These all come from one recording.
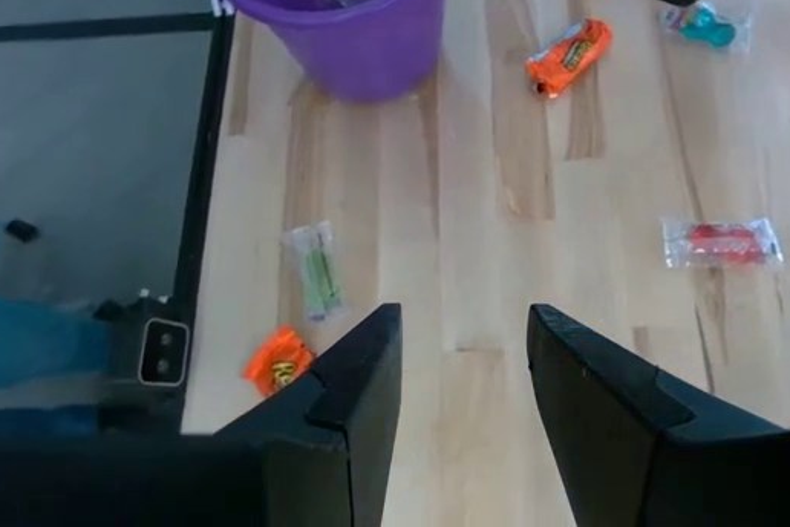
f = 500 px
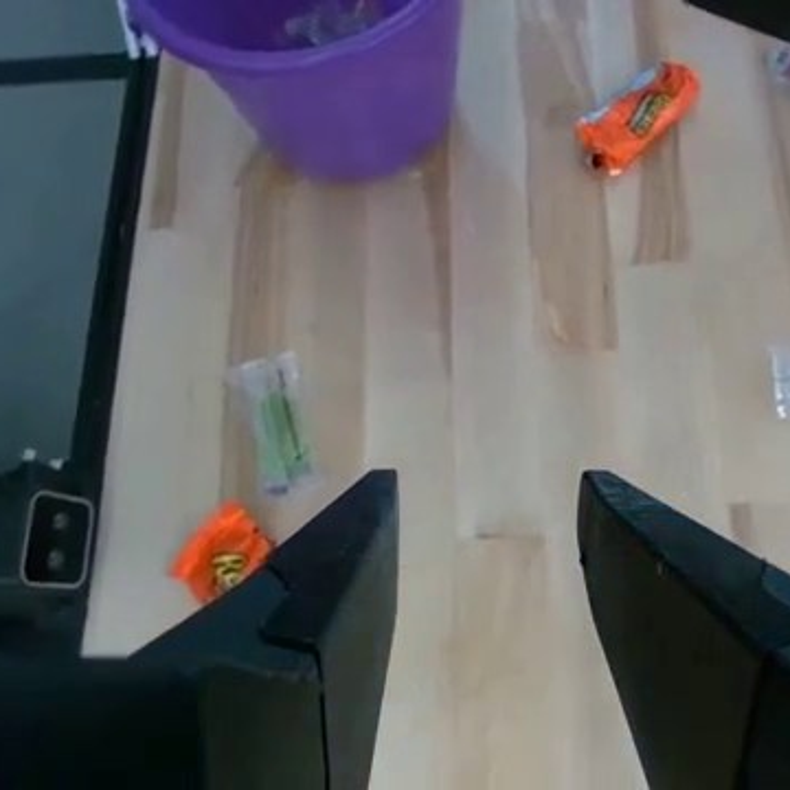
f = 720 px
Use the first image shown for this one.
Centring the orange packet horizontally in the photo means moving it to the left.
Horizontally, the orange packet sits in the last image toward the right.
